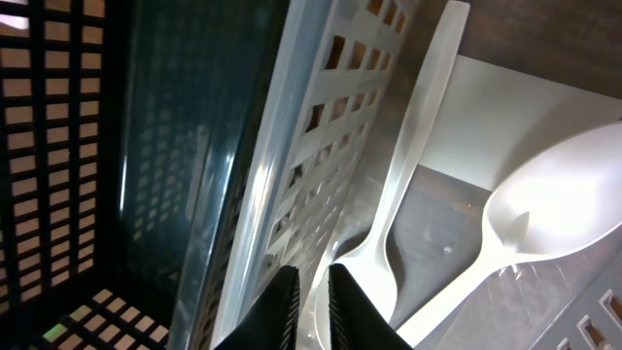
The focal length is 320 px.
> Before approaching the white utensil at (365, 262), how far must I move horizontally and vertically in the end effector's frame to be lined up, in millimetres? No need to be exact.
right: 28 mm, down: 33 mm
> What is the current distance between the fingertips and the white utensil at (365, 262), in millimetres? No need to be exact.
68 mm
